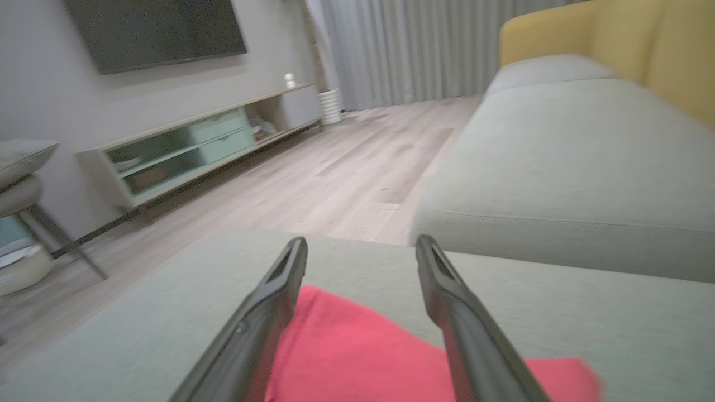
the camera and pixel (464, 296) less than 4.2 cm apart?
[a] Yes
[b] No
[b] No
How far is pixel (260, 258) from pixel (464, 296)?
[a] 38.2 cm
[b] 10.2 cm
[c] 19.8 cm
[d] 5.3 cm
[a] 38.2 cm
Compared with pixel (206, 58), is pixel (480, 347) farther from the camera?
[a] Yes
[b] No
[b] No
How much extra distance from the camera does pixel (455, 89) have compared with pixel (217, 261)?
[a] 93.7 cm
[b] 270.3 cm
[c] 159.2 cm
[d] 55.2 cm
[b] 270.3 cm
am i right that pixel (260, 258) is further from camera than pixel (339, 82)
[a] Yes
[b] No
[b] No
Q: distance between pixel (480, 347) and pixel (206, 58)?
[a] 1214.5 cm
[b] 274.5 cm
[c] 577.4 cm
[b] 274.5 cm
